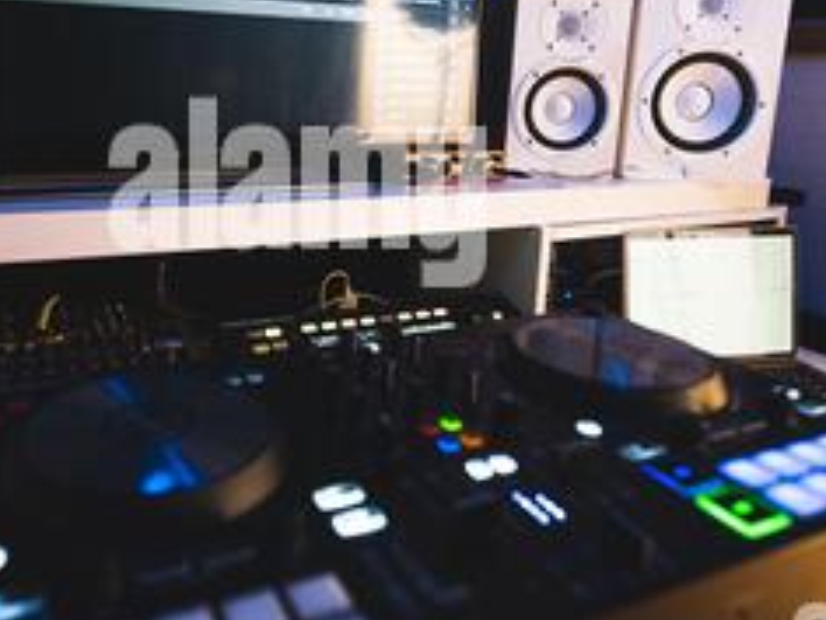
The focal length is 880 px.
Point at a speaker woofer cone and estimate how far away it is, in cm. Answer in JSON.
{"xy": [705, 103], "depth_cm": 127.2}
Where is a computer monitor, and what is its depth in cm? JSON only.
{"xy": [715, 288], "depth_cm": 121.8}
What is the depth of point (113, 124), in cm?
105.0
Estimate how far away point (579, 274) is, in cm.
124.0
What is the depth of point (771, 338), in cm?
126.3
